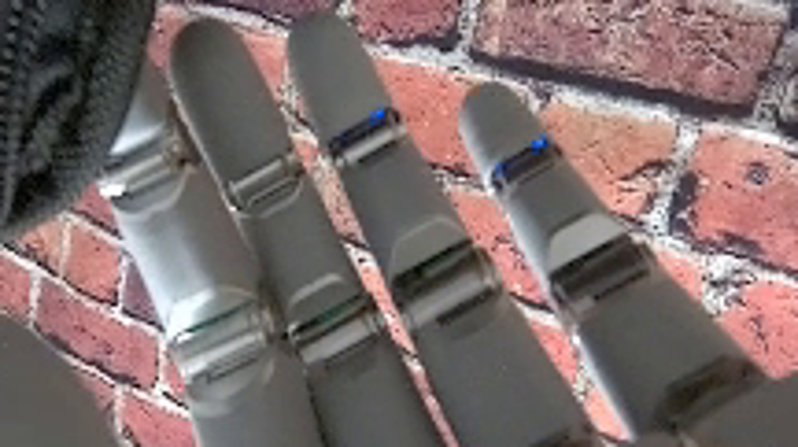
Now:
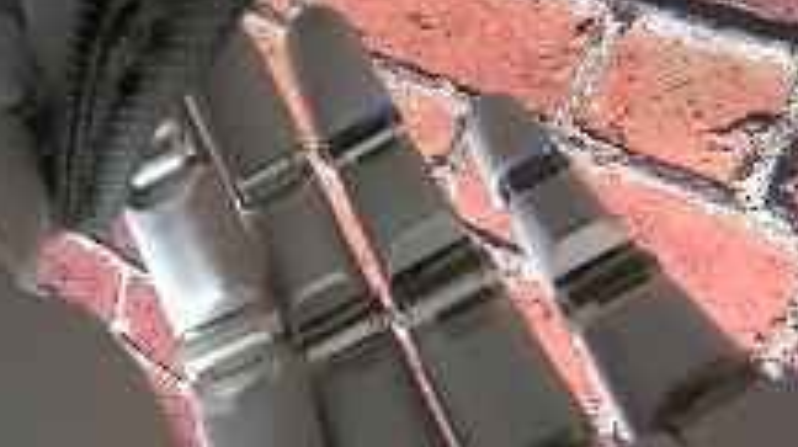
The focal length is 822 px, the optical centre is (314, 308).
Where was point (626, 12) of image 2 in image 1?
[543, 91]
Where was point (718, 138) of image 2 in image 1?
[625, 183]
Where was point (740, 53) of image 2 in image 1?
[633, 116]
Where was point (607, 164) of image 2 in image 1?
hidden
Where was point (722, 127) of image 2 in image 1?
[626, 174]
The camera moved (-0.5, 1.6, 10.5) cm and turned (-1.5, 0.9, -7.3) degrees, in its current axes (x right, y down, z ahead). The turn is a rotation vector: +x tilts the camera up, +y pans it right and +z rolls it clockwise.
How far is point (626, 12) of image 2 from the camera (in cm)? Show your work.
Same point in image 1: (543, 91)
Lens distortion: small, but non-square pixels can throw off triangulation
Estimated depth ~ 42.1 cm
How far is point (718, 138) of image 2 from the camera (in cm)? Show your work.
Same point in image 1: (625, 183)
Lens distortion: small, but non-square pixels can throw off triangulation
Estimated depth ~ 39.9 cm
